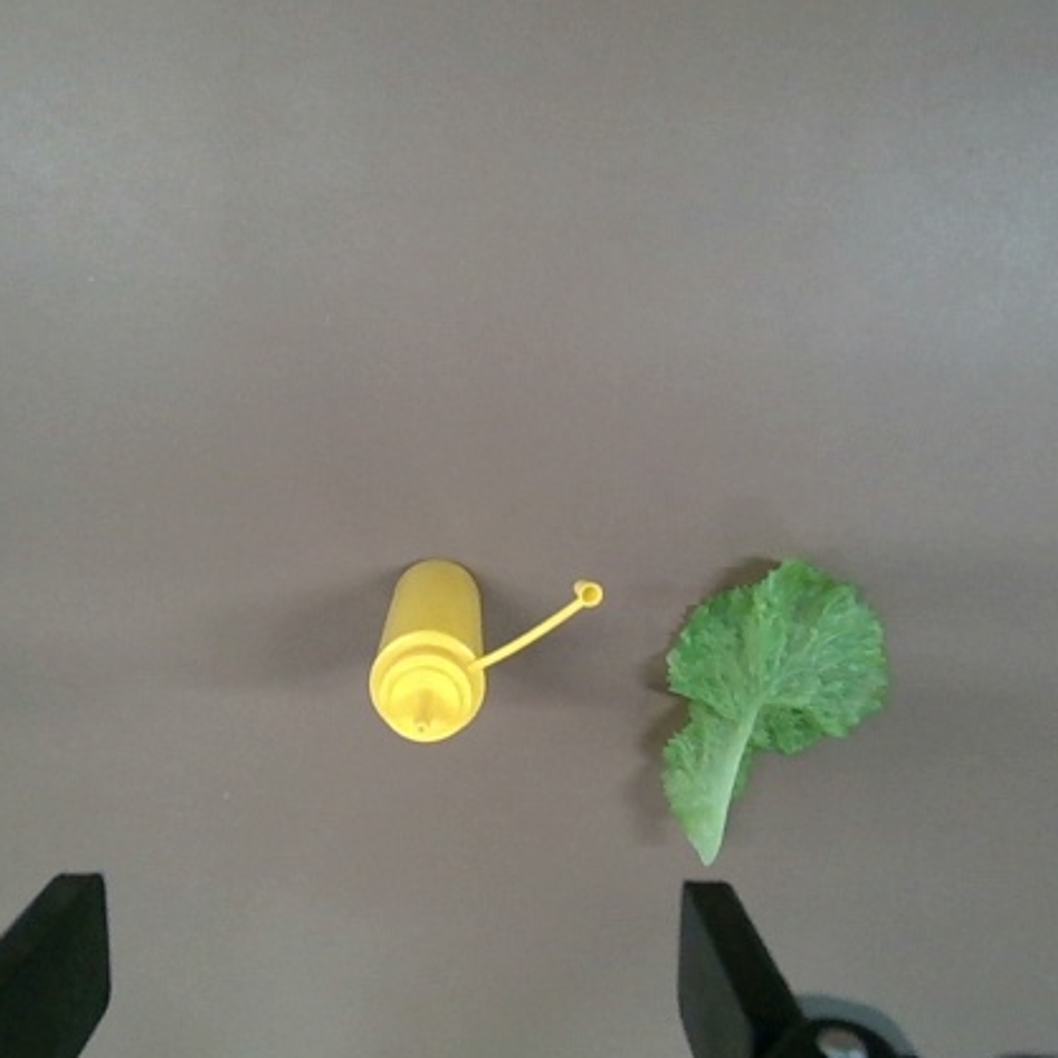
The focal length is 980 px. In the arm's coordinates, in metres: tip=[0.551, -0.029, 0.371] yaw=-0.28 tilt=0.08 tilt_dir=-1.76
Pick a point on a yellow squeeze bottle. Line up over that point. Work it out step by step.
Yellow squeeze bottle: pixel (429, 664)
Spot straight below the gripper: (434, 524)
Error right in the picture ≈ -0.001 m
Error up in the picture ≈ -0.033 m
Picture right, in the arm's axes = (cos(yaw), sin(yaw)) = (cos(-0.28), sin(-0.28)) = (0.961, -0.276)
Picture up, in the arm's axes = (-sin(yaw), cos(yaw)) = (0.276, 0.961)
Move = error right × picture right + error up × picture up = -0.001 × (0.961, -0.276) + (-0.033) × (0.276, 0.961) = (-0.010, -0.031) m
New position = tip + move = (0.551, -0.029) + (-0.010, -0.031) = (0.541, -0.060) m
Distance to move = √((-0.010)² + (-0.031)²) = 0.033 m
Lined up already (within 0.02 m)? 0.033 ≥ 0.02, so no
